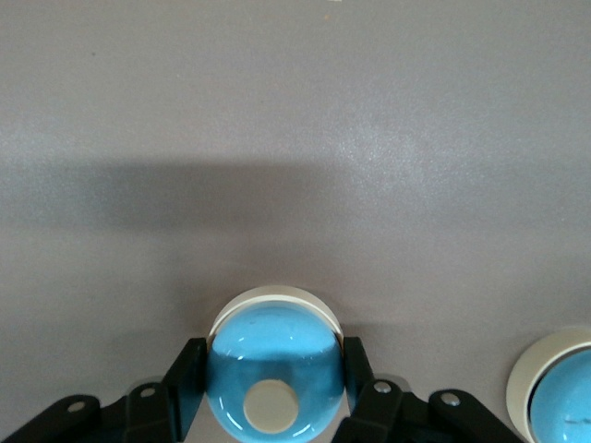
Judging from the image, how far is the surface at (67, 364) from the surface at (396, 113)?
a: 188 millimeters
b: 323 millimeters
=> a
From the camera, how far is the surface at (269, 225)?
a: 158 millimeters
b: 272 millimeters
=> a
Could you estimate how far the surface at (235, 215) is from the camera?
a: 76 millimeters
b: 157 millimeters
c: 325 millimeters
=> b
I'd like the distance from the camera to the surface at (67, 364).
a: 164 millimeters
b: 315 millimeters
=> a
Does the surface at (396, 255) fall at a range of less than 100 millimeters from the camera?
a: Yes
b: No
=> b
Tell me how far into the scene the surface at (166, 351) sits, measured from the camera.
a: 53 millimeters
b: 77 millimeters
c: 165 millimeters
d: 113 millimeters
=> c
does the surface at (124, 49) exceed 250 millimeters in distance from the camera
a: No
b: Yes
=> a
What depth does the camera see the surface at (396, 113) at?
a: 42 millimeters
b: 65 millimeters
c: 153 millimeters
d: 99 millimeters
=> c
